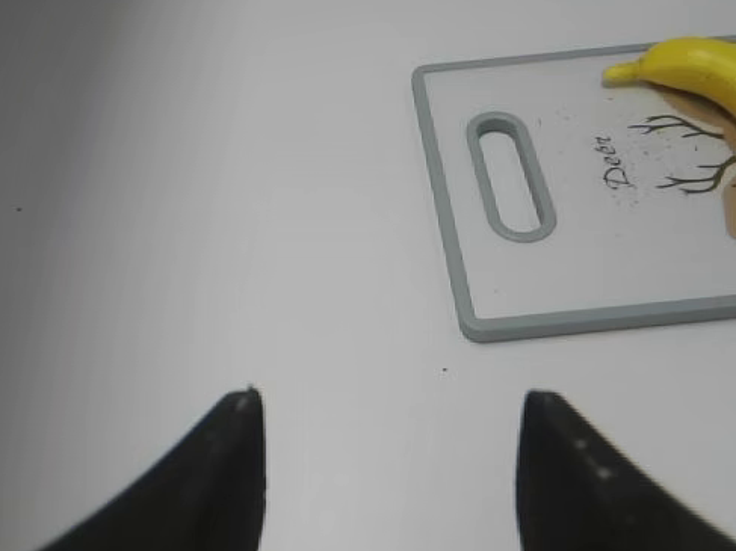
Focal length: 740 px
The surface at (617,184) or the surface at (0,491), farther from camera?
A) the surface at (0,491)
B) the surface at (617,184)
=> B
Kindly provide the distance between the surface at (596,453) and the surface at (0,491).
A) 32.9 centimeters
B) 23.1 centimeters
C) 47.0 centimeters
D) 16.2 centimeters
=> A
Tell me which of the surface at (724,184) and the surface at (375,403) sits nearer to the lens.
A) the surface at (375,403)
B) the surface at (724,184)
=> A
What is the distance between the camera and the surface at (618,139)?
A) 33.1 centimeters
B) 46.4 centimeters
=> B
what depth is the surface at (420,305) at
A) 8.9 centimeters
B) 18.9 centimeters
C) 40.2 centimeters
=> C
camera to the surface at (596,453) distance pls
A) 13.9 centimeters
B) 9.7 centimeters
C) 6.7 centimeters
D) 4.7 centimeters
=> B
